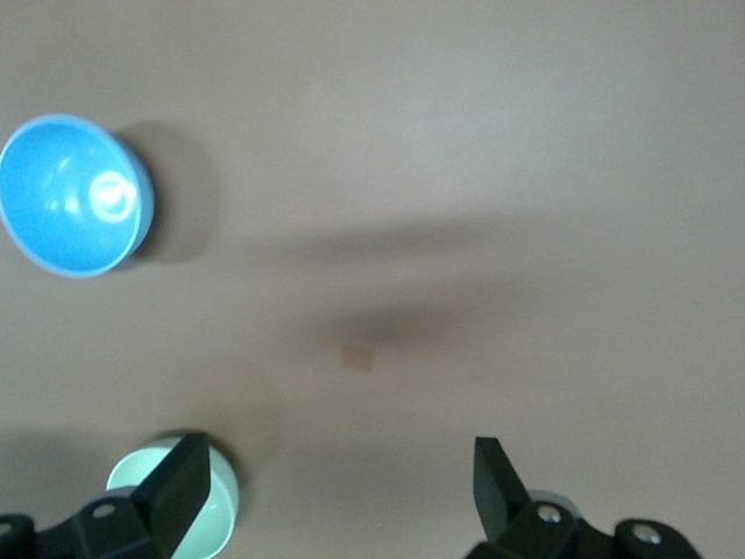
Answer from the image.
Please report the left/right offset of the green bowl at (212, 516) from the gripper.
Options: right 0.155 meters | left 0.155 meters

left 0.155 meters

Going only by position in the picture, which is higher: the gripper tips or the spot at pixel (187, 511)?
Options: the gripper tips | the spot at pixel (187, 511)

the gripper tips

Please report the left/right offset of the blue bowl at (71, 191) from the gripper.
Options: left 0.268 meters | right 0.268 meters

left 0.268 meters

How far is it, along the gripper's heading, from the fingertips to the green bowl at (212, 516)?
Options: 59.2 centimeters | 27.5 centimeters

27.5 centimeters

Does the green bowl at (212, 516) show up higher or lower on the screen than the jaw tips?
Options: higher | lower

lower

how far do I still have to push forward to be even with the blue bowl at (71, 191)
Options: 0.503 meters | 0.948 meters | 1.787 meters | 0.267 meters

0.267 meters

